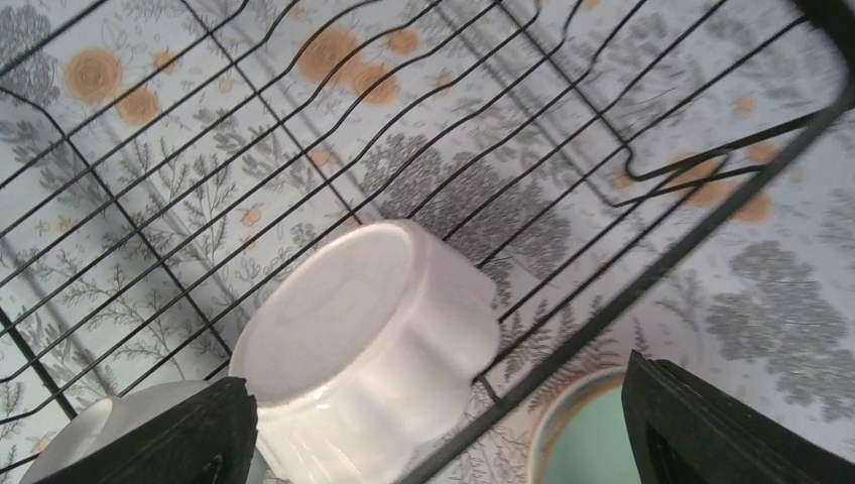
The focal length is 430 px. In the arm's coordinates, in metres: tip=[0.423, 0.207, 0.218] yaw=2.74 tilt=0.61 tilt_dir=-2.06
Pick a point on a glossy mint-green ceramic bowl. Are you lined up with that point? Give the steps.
Glossy mint-green ceramic bowl: pixel (580, 454)
Where the gripper would land if lowered straight down: (430, 365)
Gap right in the picture: about 0.090 m
Gap up in the picture: about -0.062 m
Picture right, in the arm's axes = (cos(yaw), sin(yaw)) = (cos(2.74), sin(2.74)) = (-0.920, 0.391)
Picture up, in the arm's axes = (-sin(yaw), cos(yaw)) = (-0.391, -0.920)
Move = gap right * picture right + gap up * picture up = 0.090 * (-0.920, 0.391) + (-0.062) * (-0.391, -0.920) = (-0.059, 0.092) m
Goal = tip + move = (0.423, 0.207) + (-0.059, 0.092) = (0.364, 0.299) m
Length of the move = sqrt((-0.059)^2 + 0.092^2) = 0.109 m
Lined up (within 0.02 m)? 0.109 >= 0.02, so no
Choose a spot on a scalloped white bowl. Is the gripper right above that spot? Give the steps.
Scalloped white bowl: pixel (369, 340)
Where the gripper would land if lowered straight down: (430, 365)
Gap right in the picture: about -0.024 m
Gap up in the picture: about 0.010 m
Picture right, in the arm's axes = (cos(yaw), sin(yaw)) = (cos(2.74), sin(2.74)) = (-0.920, 0.391)
Picture up, in the arm's axes = (-sin(yaw), cos(yaw)) = (-0.391, -0.920)
Move = gap right * picture right + gap up * picture up = -0.024 * (-0.920, 0.391) + 0.010 * (-0.391, -0.920) = (0.018, -0.019) m
Goal = tip + move = (0.423, 0.207) + (0.018, -0.019) = (0.441, 0.188) m
Length of the move = sqrt(0.018^2 + (-0.019)^2) = 0.026 m
Lined up (within 0.02 m)? 0.026 >= 0.02, so no
